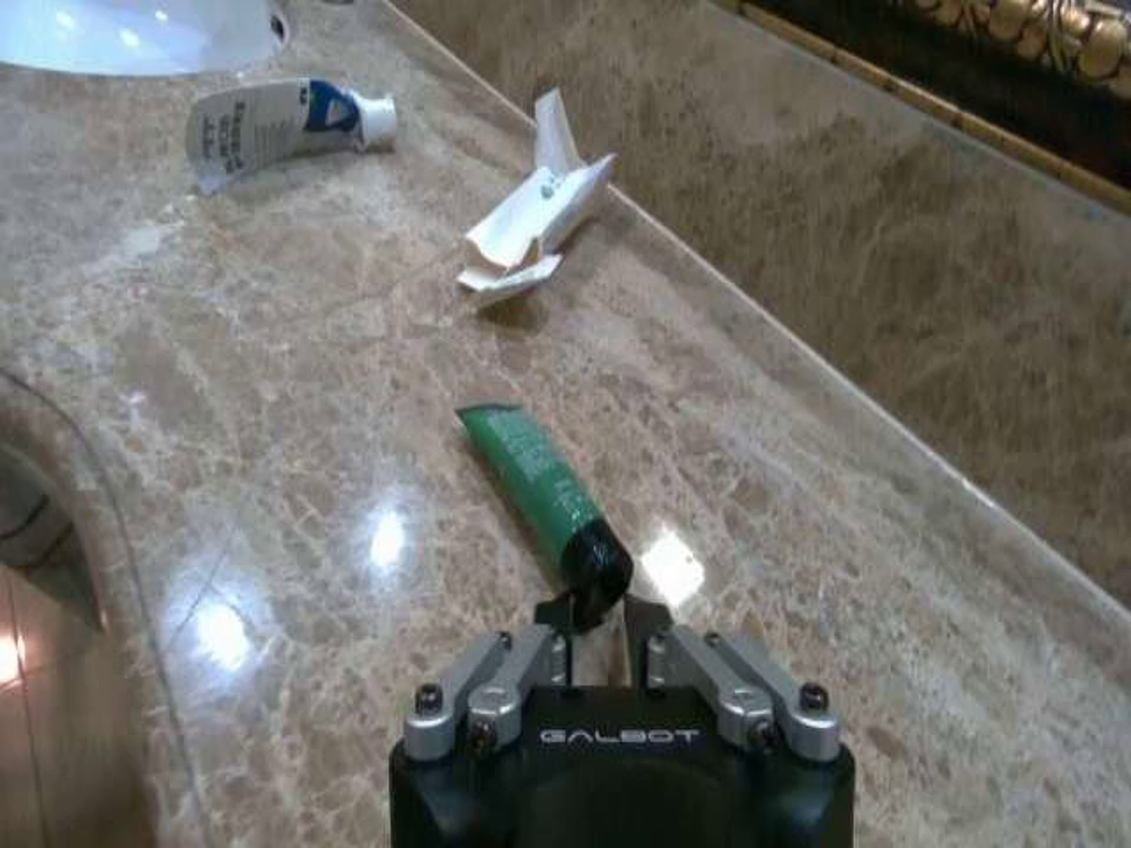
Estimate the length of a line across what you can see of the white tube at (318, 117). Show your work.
Physical span ≈ 14.6 cm
Edges: (187, 146), (392, 101)
Span in pixels = √((392 - 187)² + (146 - 101)²) = 210 px
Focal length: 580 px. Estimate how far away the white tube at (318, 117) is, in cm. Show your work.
Depth = focal length · physical span / span in pixels = 580 · 14.6 / 210 = 40.3 cm
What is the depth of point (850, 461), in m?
0.323
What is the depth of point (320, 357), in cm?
28.9
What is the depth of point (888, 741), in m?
0.221
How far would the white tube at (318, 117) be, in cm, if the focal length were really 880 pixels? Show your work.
Depth = focal length · physical span / span in pixels = 880 · 14.6 / 210 = 61.2 cm
